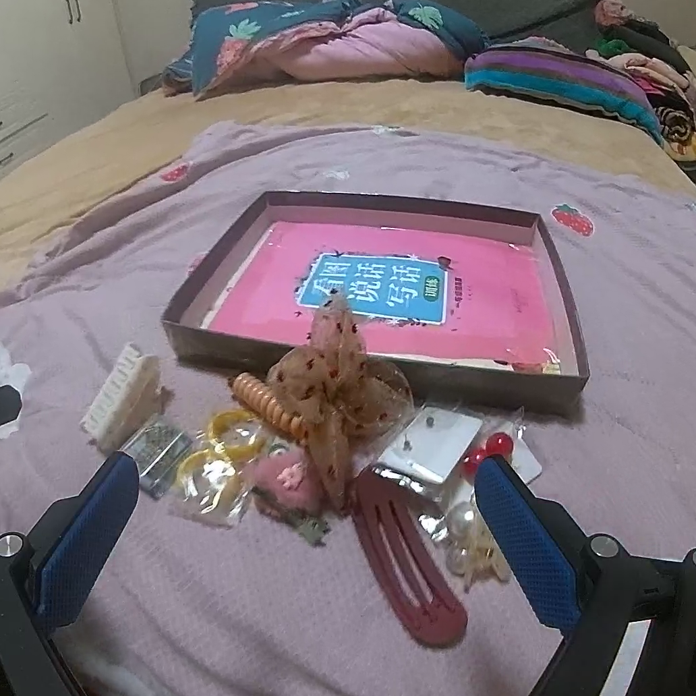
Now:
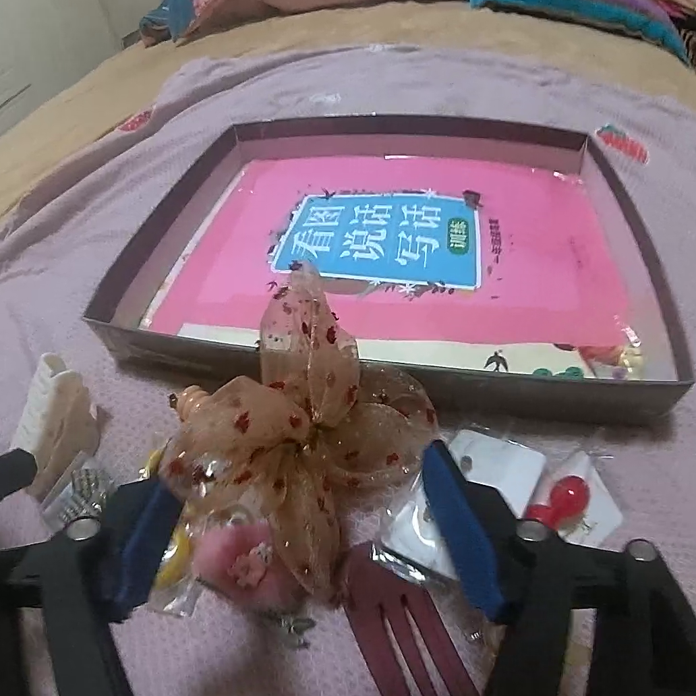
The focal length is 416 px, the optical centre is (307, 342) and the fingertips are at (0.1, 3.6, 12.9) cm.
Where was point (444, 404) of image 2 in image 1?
[417, 389]
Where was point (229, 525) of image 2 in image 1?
[274, 455]
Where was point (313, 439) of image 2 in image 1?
[335, 398]
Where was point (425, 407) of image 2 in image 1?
[405, 386]
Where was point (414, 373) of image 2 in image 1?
[399, 364]
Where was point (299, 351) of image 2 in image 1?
[332, 340]
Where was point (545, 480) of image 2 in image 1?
[482, 434]
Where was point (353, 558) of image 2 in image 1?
[358, 479]
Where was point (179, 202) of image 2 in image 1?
[227, 247]
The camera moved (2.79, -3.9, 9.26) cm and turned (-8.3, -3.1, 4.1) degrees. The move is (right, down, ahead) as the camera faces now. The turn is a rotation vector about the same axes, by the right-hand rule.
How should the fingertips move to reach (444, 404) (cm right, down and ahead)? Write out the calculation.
In image 1: (417, 389)
Lens distortion: small
Without the rotation = (417, 389) rotated by (8.3, 3.1, -4.1) degrees = (442, 320)
Disparity in y = 320 - 404 = -84 px
Pixels from centre = 320 - 342 = -22 px
Depth = (focal length * move down - pixels from centre * move ahead) / disparity = (416 * (-3.9) - (-22) * 9.26) / (-84) = (-1622.4 - (-203.72)) / (-84) = -1418.68 / (-84) = 16.9 cm
Right of the camera ≈ 5.9 cm
Down from the camera ≈ 2.6 cm
Offset = (right, down, depth) - fingertips = (5.9, 2.6, 16.9) - (0.1, 3.6, 12.9) = (5.8, -1.0, 4.0) cm
Between the fingers? no
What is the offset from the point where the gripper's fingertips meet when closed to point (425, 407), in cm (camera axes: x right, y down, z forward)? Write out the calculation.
In image 1: (405, 386)
Lens distortion: small
Without the rotation = (405, 386) rotated by (8.3, 3.1, -4.1) degrees = (429, 318)
Disparity in y = 318 - 407 = -89 px
Pixels from centre = 318 - 342 = -24 px
Depth = (focal length * move down - pixels from centre * move ahead) / disparity = (416 * (-3.9) - (-24) * 9.26) / (-89) = (-1622.4 - (-222.24)) / (-89) = -1400.16 / (-89) = 15.7 cm
Right of the camera ≈ 4.6 cm
Down from the camera ≈ 2.5 cm
Offset = (right, down, depth) - fingertips = (4.6, 2.5, 15.7) - (0.1, 3.6, 12.9) = (4.5, -1.1, 2.8) cm
Between the fingers? no
